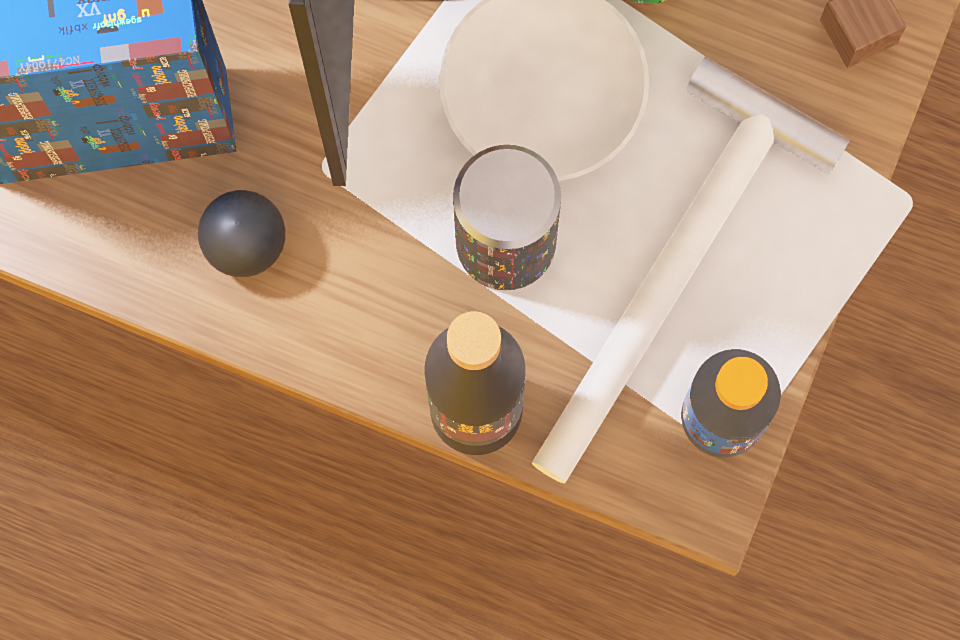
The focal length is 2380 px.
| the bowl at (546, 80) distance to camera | 5.2 ft. |
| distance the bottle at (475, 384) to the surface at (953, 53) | 3.3 ft. |
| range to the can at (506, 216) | 4.7 ft. |
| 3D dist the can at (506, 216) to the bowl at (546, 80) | 0.6 ft. |
